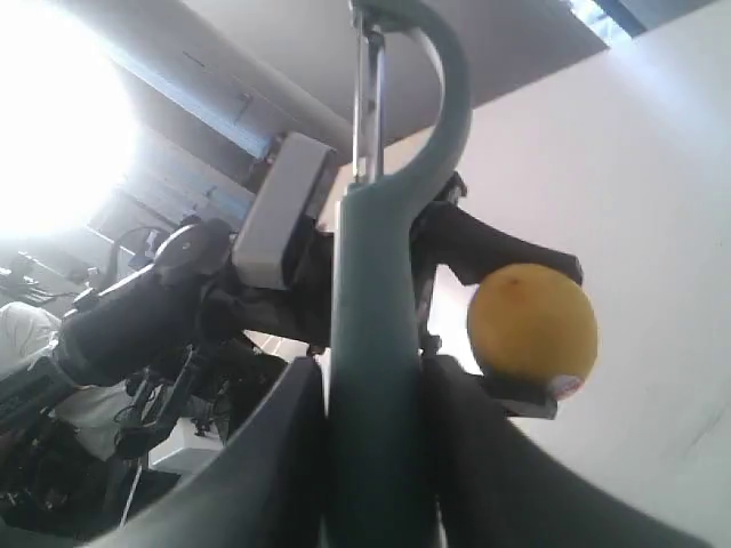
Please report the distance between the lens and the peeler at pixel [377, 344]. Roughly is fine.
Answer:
11 cm
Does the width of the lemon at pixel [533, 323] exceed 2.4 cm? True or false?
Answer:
true
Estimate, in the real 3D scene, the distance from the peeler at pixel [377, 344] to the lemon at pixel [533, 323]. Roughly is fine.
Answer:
15 cm
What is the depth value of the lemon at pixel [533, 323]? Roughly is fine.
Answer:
24 cm
